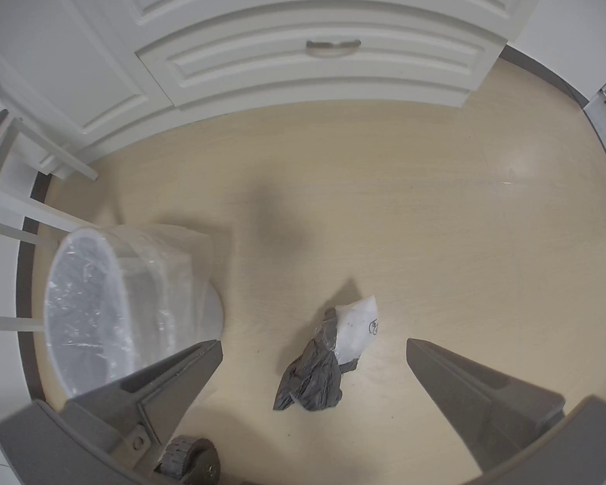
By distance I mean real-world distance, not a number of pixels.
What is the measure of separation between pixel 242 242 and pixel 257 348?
0.206 m

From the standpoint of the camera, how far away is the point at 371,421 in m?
0.294

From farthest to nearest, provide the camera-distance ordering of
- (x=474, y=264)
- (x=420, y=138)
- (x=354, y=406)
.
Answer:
(x=420, y=138)
(x=474, y=264)
(x=354, y=406)

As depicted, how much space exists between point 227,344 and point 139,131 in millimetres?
659

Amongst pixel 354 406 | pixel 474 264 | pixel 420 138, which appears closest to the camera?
pixel 354 406

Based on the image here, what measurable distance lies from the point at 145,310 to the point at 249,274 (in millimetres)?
232

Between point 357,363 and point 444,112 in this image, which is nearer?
point 357,363

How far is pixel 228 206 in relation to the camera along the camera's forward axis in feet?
1.370

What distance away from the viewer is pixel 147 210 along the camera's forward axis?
440 millimetres

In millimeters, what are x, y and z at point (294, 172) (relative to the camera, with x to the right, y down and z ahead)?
(-19, -152, 422)

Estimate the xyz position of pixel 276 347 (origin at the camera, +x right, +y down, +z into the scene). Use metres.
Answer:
(-0.051, 0.193, 0.345)

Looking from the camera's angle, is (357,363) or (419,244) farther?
(419,244)

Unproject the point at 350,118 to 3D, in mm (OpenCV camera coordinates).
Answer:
(116, -309, 446)

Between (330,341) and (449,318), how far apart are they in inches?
9.99

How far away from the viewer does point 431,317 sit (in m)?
0.331

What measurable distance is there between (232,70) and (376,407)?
0.752 meters

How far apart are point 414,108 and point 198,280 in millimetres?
632

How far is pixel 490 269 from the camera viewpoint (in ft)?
1.105

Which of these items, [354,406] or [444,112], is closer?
[354,406]

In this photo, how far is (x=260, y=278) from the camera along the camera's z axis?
377 mm

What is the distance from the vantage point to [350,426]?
29.6 cm

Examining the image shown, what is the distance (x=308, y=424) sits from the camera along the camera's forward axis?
0.304 m

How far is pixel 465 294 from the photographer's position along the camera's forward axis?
332 mm
